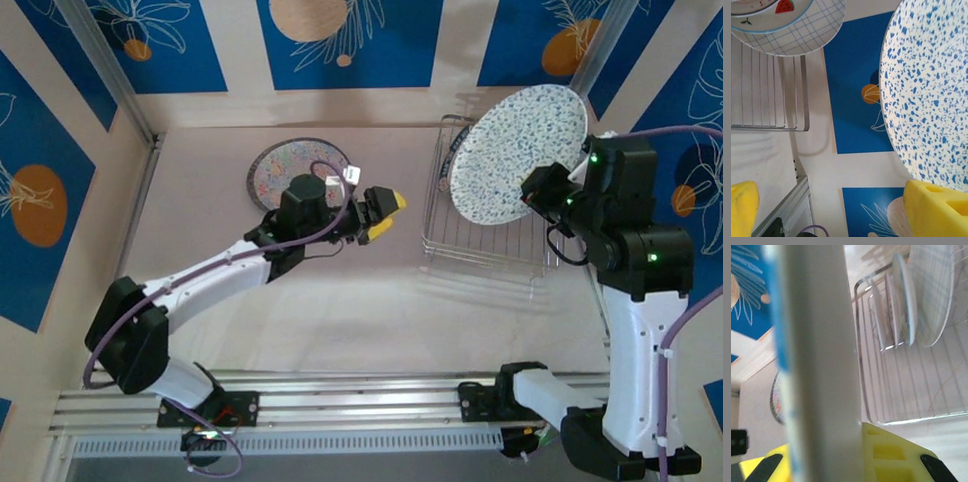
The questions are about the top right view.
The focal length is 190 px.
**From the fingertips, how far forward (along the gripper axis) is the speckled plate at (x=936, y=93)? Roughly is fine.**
Approx. 0.14m.

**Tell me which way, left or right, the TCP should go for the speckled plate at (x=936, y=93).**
Right, judging by the image.

